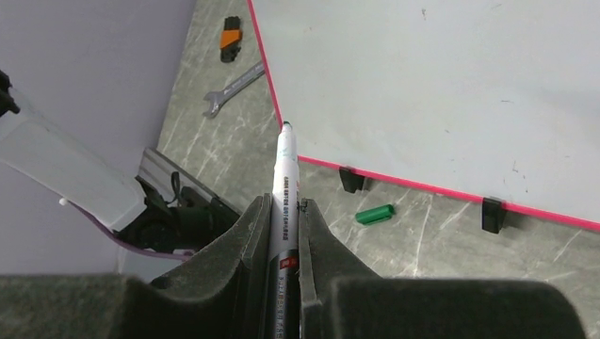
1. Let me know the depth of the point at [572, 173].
0.273m
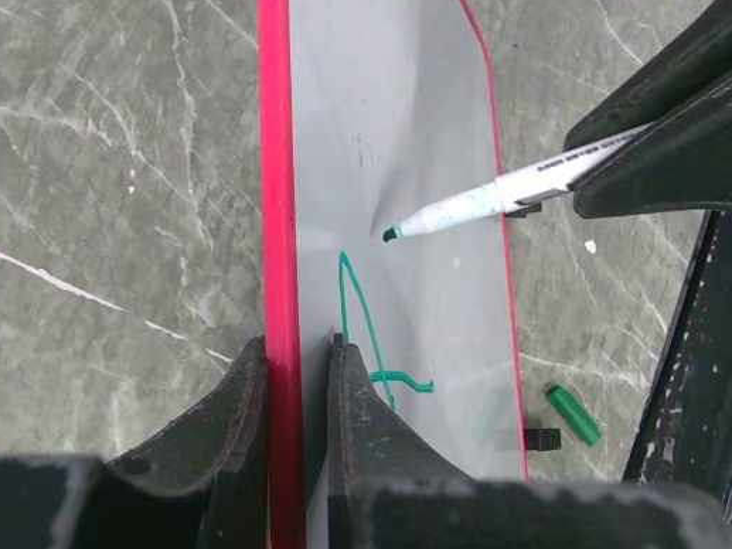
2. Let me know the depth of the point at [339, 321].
0.148m
